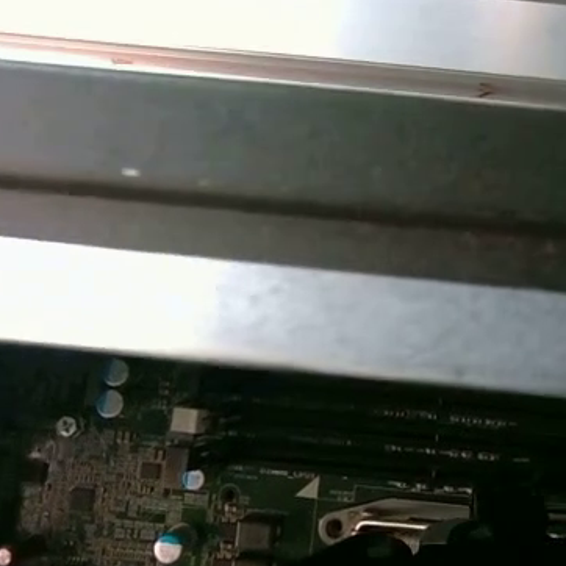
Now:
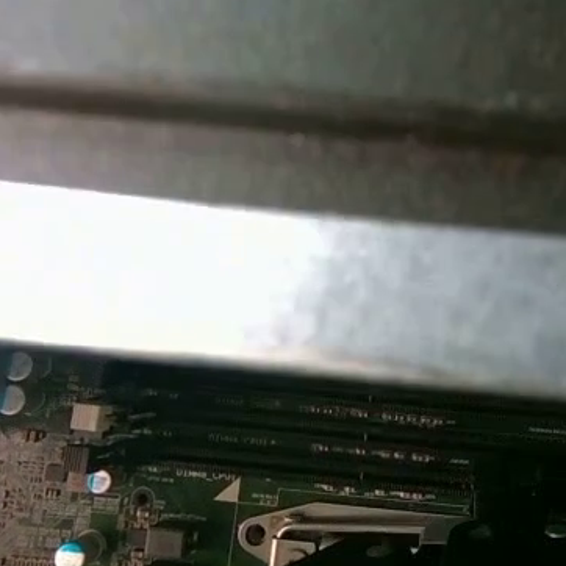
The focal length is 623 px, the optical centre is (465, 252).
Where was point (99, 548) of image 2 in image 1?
[191, 539]
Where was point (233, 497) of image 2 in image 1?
[313, 494]
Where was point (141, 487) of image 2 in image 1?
[228, 484]
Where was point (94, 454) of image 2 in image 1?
[194, 454]
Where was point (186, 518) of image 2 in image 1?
[271, 513]
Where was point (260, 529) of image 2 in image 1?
[338, 523]
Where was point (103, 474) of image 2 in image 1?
[198, 473]
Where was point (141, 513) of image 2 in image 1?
[229, 508]
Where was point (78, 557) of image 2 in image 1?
[176, 548]
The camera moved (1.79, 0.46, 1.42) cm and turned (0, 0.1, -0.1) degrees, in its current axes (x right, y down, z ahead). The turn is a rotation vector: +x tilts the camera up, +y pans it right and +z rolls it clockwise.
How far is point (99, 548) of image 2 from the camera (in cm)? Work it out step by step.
Same point in image 1: (191, 539)
Lens distortion: too large to triangulate
Estimated depth ≈ 16.3 cm
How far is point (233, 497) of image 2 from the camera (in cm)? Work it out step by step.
Same point in image 1: (313, 494)
Lens distortion: small
Corrected for the turn = (313, 494) rotated by (0, -0.1, 0.1) degrees = (311, 494)
Disparity in x = 311 − 233 = 78 px
Pixels from centre = 311 − 465 = -154 px
Depth = (focal length × move right − pixels from centre × move ahead) / disparity = (623 × 1.79 − (-154) × 1.42) / 78 = (1115.17 − (-218.68)) / 78 = 1333.85 / 78 = 17.1 cm
